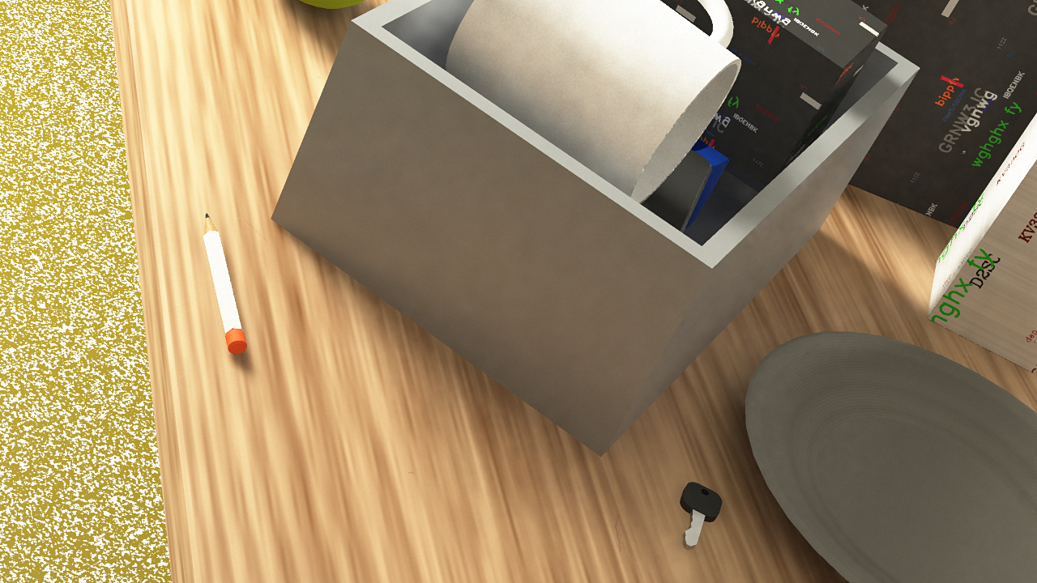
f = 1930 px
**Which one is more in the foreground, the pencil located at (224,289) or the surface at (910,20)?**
It looks like the pencil located at (224,289) is nearer.

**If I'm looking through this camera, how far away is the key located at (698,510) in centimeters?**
Around 89.9 cm.

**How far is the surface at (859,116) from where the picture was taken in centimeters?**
100.4 cm, roughly.

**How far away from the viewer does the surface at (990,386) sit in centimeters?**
104.8 cm.

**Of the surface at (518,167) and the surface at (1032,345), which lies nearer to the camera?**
Closer: the surface at (518,167)

